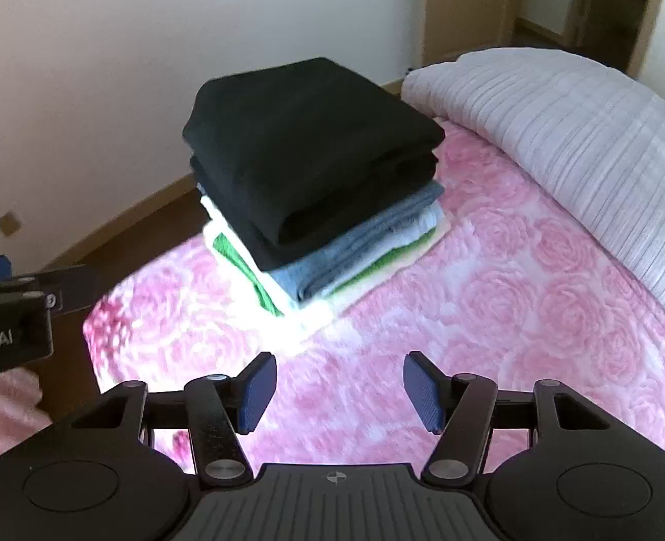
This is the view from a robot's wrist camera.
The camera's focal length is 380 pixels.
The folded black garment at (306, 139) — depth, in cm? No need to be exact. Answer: approximately 38 centimetres
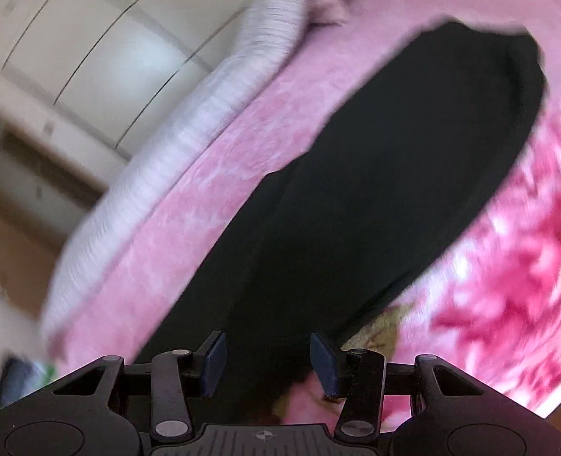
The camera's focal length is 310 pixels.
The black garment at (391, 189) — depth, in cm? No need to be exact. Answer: approximately 23 centimetres
